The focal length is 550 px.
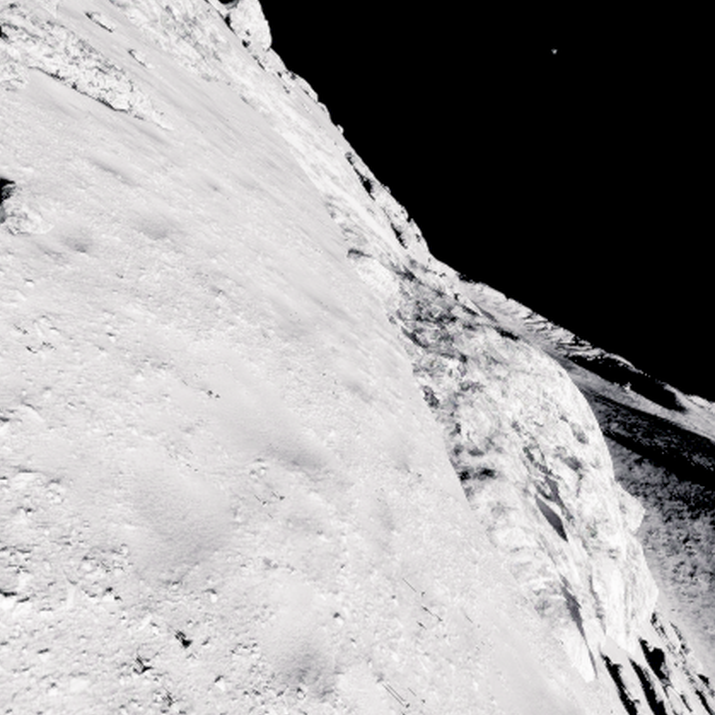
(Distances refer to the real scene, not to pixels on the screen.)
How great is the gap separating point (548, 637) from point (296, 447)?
473 centimetres

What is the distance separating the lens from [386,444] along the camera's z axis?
7.24m

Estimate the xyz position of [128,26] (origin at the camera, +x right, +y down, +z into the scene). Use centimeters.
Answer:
(-507, -732, 1188)

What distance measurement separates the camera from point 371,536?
553 centimetres

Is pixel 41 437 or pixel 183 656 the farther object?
pixel 41 437

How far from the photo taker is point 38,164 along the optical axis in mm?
5719

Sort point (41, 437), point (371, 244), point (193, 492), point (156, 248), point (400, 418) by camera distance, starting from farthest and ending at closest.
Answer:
1. point (371, 244)
2. point (400, 418)
3. point (156, 248)
4. point (193, 492)
5. point (41, 437)

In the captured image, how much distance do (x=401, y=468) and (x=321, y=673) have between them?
3455mm

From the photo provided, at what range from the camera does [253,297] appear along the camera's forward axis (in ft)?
23.8

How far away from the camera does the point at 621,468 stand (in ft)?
209

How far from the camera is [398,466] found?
279 inches

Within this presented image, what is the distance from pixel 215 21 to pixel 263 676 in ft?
80.7

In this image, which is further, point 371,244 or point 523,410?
point 371,244

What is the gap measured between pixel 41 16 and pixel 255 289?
195 inches

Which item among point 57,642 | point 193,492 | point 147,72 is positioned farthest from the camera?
point 147,72

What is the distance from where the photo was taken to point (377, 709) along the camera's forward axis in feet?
13.5

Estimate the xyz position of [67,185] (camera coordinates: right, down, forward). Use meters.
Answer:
(-3.18, -1.88, 5.85)

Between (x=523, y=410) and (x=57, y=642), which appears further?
(x=523, y=410)

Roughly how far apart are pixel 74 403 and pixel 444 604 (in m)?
4.24

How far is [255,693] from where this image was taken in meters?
3.38

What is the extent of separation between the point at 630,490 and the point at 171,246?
6167 centimetres

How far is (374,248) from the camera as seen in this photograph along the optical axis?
14.1 meters

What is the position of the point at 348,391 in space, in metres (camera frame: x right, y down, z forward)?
(-0.13, 0.46, 7.36)
